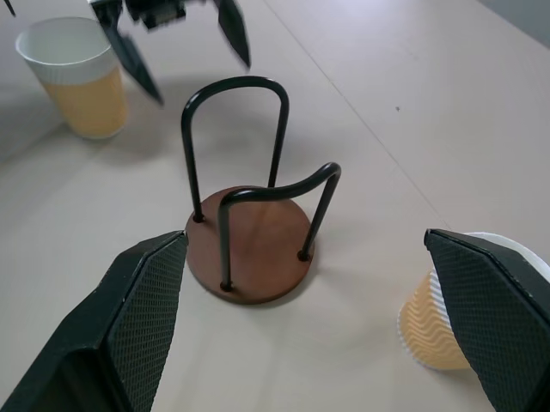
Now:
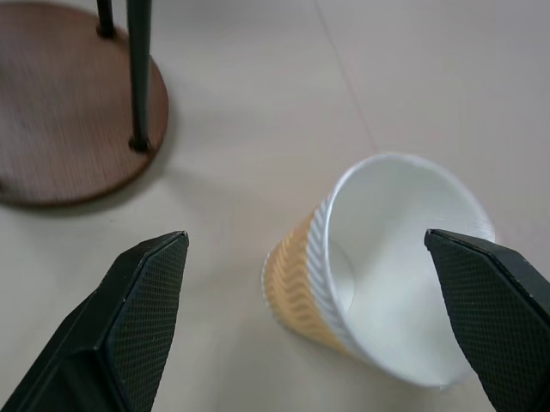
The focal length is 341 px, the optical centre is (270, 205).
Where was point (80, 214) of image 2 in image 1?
[277, 305]
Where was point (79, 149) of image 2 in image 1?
[270, 266]
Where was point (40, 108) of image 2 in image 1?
[245, 245]
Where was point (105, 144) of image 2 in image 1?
[283, 260]
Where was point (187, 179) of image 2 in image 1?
[333, 274]
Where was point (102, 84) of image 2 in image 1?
[272, 224]
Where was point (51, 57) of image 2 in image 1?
[243, 215]
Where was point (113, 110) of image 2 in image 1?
[282, 238]
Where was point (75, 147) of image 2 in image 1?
[267, 264]
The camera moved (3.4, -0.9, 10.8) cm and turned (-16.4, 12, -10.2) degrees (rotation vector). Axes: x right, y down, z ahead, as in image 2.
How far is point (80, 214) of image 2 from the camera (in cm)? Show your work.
In image 1: (277, 305)
Lens distortion: small
With the camera's turn undone = (277, 305) rotated by (16.4, -12, 10.2) degrees = (197, 199)
Shift in x = 197 - 80 = 117 px
Pixels from centre = 197 - 270 = -73 px
Depth = (focal length × move right - pixels from centre × move ahead) / shift = (341 × 3.4 - (-73) × 10.8) / 117 = (1159.4 - (-788.4)) / 117 = 1947.8 / 117 = 16.6 cm
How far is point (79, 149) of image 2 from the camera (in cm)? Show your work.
In image 1: (270, 266)
Lens distortion: small
With the camera's turn undone = (270, 266) rotated by (16.4, -12, 10.2) degrees = (195, 161)
Shift in x = 195 - 79 = 116 px
Pixels from centre = 195 - 270 = -75 px
Depth = (focal length × move right - pixels from centre × move ahead) / shift = (341 × 3.4 - (-75) × 10.8) / 116 = (1159.4 - (-810)) / 116 = 1969.4 / 116 = 17.0 cm
